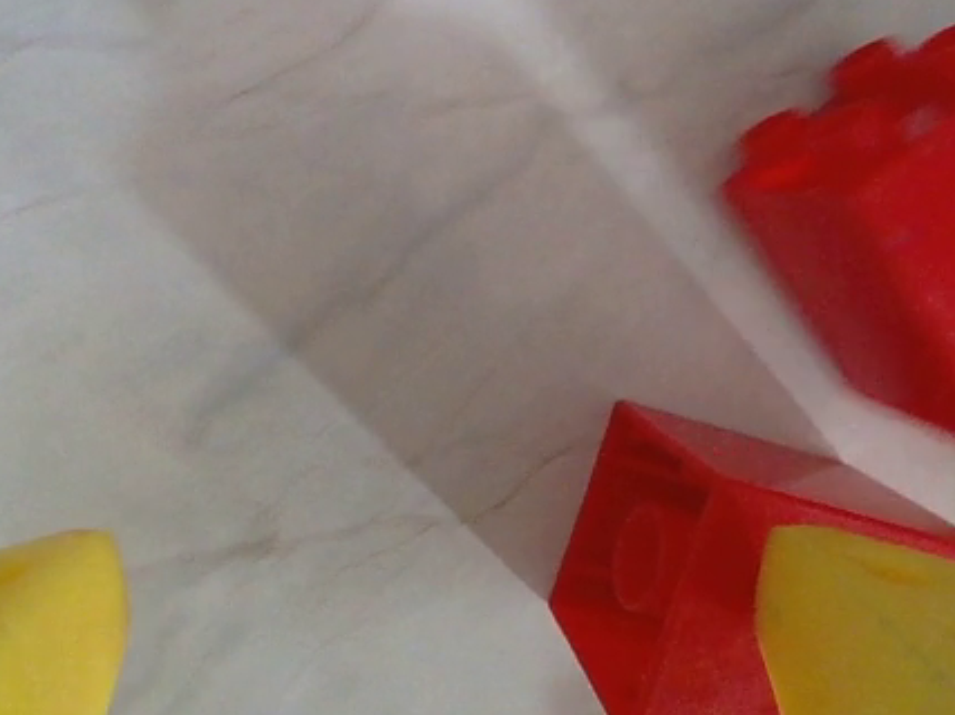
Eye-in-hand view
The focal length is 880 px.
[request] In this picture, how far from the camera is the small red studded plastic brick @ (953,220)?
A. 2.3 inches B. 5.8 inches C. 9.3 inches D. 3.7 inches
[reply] D
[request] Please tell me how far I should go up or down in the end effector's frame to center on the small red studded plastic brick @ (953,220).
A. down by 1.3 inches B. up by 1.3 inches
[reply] B
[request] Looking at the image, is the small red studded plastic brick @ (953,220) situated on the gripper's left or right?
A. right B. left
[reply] A
